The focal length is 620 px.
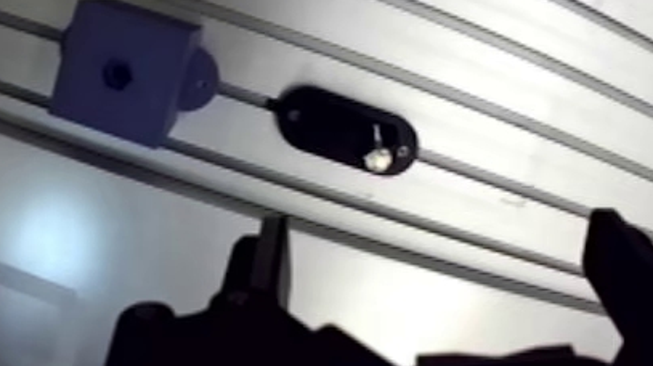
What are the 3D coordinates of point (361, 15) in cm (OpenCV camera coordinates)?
(2.5, -11.8, 42.2)

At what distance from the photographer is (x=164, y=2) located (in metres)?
0.409

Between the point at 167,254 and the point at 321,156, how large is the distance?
13.7 centimetres

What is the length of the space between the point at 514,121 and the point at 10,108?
1.268ft

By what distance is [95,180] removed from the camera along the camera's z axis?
16.83 inches

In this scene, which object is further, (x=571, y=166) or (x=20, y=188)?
(x=571, y=166)

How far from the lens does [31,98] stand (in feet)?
1.386

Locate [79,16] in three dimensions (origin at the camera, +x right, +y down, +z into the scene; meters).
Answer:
(-0.148, -0.098, 0.339)

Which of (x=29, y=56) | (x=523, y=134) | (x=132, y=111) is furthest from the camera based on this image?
(x=523, y=134)

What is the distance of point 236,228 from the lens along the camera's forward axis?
449 millimetres

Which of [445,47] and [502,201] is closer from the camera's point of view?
[445,47]

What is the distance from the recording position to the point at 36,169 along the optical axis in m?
0.420

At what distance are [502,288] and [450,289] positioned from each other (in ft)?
0.153

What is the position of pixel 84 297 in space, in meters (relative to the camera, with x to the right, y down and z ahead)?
(-0.190, 0.091, 0.452)

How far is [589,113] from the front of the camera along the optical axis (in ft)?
1.505

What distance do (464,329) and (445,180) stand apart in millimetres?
128

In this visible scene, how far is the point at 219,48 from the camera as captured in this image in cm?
42.1

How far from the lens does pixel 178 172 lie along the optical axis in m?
0.444

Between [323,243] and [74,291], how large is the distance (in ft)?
0.654

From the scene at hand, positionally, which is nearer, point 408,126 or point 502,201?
point 408,126

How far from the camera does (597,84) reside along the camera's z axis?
460mm

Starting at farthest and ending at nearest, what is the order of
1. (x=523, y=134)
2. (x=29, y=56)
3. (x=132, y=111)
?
1. (x=523, y=134)
2. (x=29, y=56)
3. (x=132, y=111)

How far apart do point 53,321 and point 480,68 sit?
0.389m
